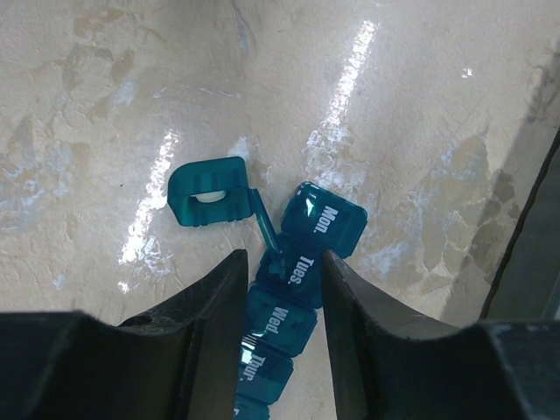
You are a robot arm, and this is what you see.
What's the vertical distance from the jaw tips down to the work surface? 4.6 centimeters
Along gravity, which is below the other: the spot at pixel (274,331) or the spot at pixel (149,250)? the spot at pixel (149,250)
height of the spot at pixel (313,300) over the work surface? 2.3 centimeters
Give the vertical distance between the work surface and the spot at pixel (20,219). 0.0 centimeters
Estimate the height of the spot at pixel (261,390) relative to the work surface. 2.4 centimeters
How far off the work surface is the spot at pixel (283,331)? 2.3 centimeters
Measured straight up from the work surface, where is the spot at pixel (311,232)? 2.4 centimeters
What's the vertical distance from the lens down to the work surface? 19.2 centimeters
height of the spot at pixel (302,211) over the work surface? 2.3 centimeters
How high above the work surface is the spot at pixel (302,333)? 2.3 centimeters
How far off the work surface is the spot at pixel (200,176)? 2.7 centimeters
